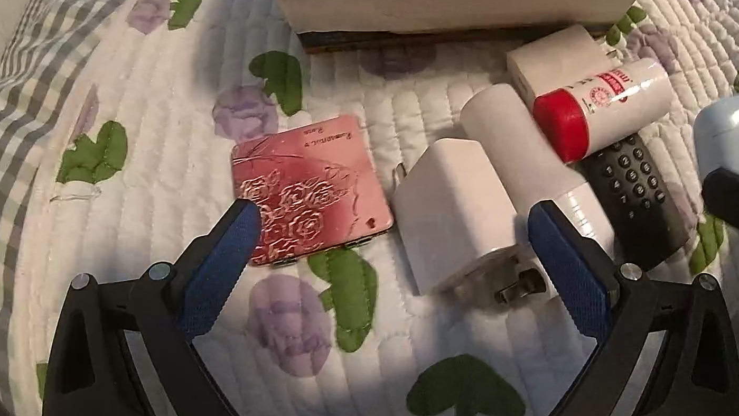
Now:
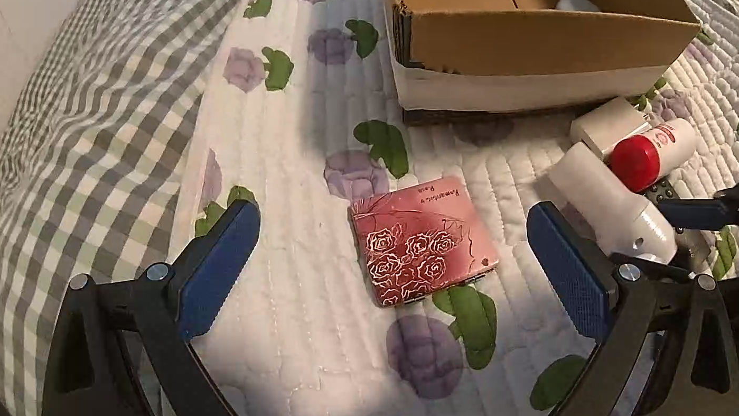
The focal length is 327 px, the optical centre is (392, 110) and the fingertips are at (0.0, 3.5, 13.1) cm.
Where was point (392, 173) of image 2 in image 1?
[284, 110]
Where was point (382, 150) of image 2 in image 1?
[276, 85]
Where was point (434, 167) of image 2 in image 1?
[331, 104]
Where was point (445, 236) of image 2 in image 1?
[327, 188]
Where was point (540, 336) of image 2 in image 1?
[429, 326]
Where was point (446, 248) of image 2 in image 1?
[325, 202]
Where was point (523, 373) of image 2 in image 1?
[403, 367]
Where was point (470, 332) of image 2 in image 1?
[344, 306]
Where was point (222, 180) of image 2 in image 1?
[98, 114]
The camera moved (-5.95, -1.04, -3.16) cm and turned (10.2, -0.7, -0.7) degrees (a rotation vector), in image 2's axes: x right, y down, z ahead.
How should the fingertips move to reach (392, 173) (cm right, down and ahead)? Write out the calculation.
In image 1: (284, 110)
Lens distortion: small
Without the rotation = (284, 110) rotated by (-10.2, 0.7, 0.7) degrees = (286, 167)
Disparity in x = 286 - 392 = -106 px
Pixels from centre = 286 - 392 = -106 px
Depth = (focal length · move right - pixels from centre · move ahead) / disparity = (327 · (-5.95) - (-106) · (-3.16)) / (-106) = (-1945.65 - 334.96) / (-106) = -2280.61 / (-106) = 21.5 cm
Right of the camera = (x - centre x) · depth / focal length = (392 - 392) · 21.5 / 327 = 0.0 cm
Down from the camera = (y - centre y) · depth / focal length = (173 - 110) · 21.5 / 327 = 4.1 cm
Offset = (right, down, depth) - fingertips = (0.0, 4.1, 21.5) - (0.0, 3.5, 13.1) = (0.0, 0.6, 8.4) cm
Between the fingers? no
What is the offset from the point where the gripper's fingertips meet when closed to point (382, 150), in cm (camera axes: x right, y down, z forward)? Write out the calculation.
In image 1: (276, 85)
Lens distortion: small
Without the rotation = (276, 85) rotated by (-10.2, 0.7, 0.7) degrees = (280, 142)
Disparity in x = 280 - 382 = -102 px
Pixels from centre = 280 - 392 = -112 px
Depth = (focal length · move right - pixels from centre · move ahead) / disparity = (327 · (-5.95) - (-112) · (-3.16)) / (-102) = (-1945.65 - 353.92) / (-102) = -2299.57 / (-102) = 22.5 cm
Right of the camera = (x - centre x) · depth / focal length = (382 - 392) · 22.5 / 327 = -0.7 cm
Down from the camera = (y - centre y) · depth / focal length = (150 - 110) · 22.5 / 327 = 2.8 cm
Offset = (right, down, depth) - fingertips = (-0.7, 2.8, 22.5) - (0.0, 3.5, 13.1) = (-0.7, -0.7, 9.4) cm
Between the fingers? no
